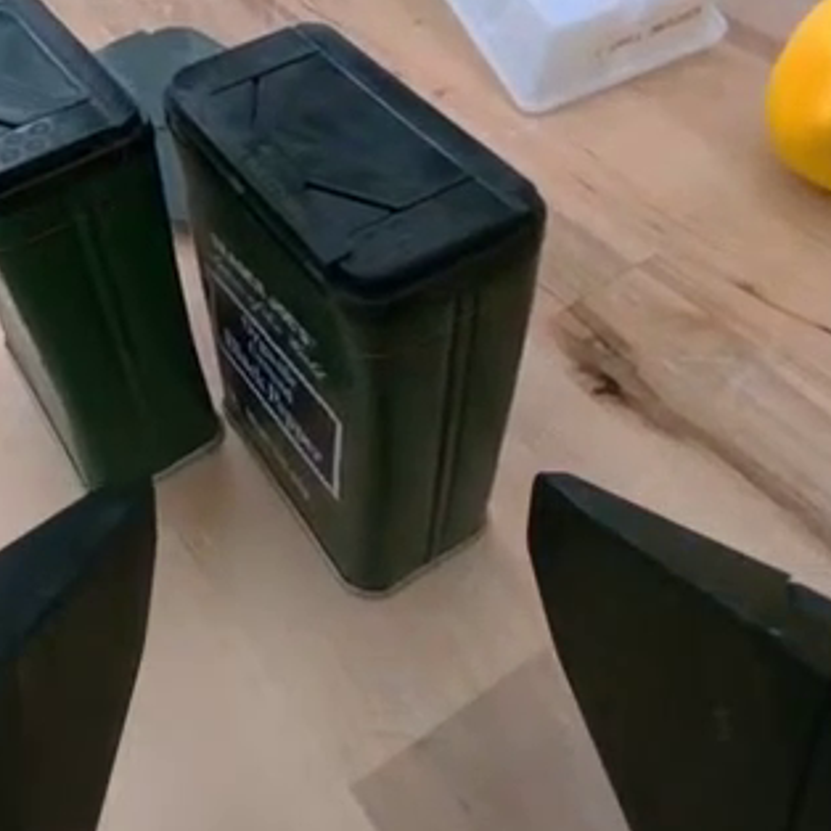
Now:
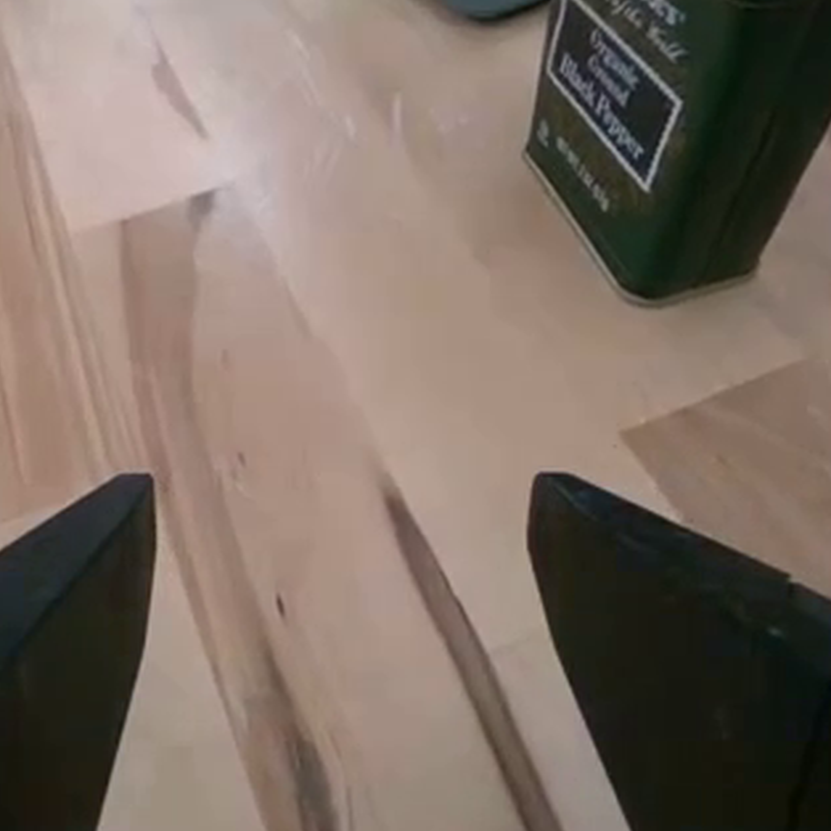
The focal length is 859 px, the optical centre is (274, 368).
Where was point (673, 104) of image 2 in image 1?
[334, 424]
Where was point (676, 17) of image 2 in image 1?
[308, 339]
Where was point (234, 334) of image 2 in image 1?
out of view
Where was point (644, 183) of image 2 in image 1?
[332, 489]
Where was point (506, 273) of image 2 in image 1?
[218, 570]
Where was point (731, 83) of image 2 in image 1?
[381, 413]
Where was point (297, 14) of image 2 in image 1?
out of view
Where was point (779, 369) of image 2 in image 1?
[522, 662]
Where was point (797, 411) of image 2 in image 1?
[545, 720]
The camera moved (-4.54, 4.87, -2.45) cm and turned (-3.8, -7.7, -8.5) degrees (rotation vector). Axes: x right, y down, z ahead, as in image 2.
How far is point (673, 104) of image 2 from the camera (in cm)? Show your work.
Match in image 1: (334, 424)
Lens distortion: small
Corrected for the turn = (334, 424) rotated by (3.8, 7.7, 8.5) degrees = (446, 385)
Shift in y = 385 - 104 = 281 px
Pixels from centre = 385 - 368 = 17 px
Depth = (focal length * move down - pixels from centre * move ahead) / shift = (859 * 4.87 - 17 * (-2.45)) / 281 = (4183.33 - (-41.65)) / 281 = 4224.98 / 281 = 15.0 cm
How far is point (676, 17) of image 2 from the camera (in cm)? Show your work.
Match in image 1: (308, 339)
Lens distortion: small
Corrected for the turn = (308, 339) rotated by (3.8, 7.7, 8.5) degrees = (433, 295)
Shift in y = 295 - 17 = 278 px
Pixels from centre = 295 - 368 = -73 px
Depth = (focal length * move down - pixels from centre * move ahead) / shift = (859 * 4.87 - (-73) * (-2.45)) / 278 = (4183.33 - 178.85) / 278 = 4004.48 / 278 = 14.4 cm
